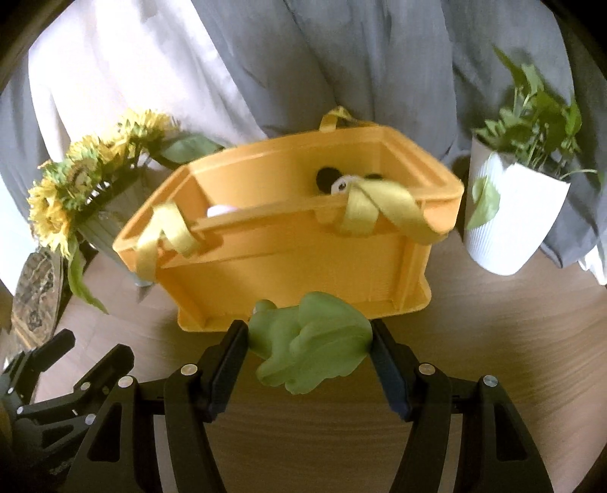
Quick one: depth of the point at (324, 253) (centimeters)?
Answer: The point at (324, 253) sits about 17.3cm away.
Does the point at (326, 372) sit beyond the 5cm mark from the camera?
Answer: yes
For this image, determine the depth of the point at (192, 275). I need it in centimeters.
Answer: Somewhere near 18.9cm.
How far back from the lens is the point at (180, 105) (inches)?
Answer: The point at (180, 105) sits about 10.0in away.
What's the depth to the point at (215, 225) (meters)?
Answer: Depth: 0.139m.
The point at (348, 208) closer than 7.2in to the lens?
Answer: yes
